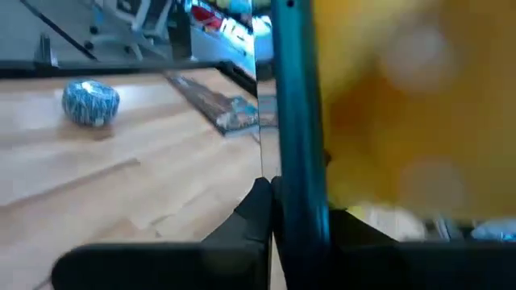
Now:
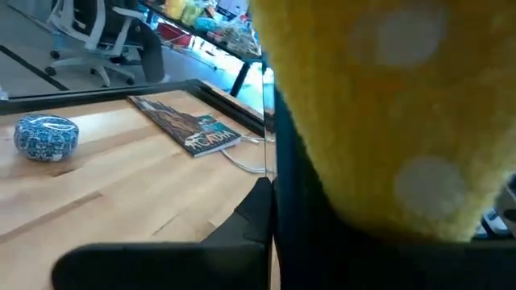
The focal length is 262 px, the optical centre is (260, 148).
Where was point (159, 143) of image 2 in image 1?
[192, 119]
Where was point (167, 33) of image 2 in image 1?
[199, 14]
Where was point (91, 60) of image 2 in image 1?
[126, 38]
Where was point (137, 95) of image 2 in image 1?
[173, 71]
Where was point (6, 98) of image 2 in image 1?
[56, 65]
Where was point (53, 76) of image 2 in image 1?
[90, 51]
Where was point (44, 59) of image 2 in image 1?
[84, 33]
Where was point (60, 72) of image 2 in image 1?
[97, 47]
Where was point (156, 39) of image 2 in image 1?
[187, 21]
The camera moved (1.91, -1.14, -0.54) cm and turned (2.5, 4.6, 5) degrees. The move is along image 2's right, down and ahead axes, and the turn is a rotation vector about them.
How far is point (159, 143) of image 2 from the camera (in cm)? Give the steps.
Same point in image 1: (192, 119)
Lens distortion: small
With the camera's turn undone = (192, 119) rotated by (-2.5, -4.6, -5) degrees = (167, 137)
Shift in x = 167 − 159 = 8 px, too small to triangulate
Depth by eye ≈ 48.8 cm
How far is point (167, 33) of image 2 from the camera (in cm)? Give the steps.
Same point in image 1: (199, 14)
Lens distortion: small
With the camera's turn undone = (199, 14) rotated by (-2.5, -4.6, -5) degrees = (167, 32)
Shift in y = 32 − 33 = -1 px, too small to triangulate
Depth by eye ≈ 358.6 cm
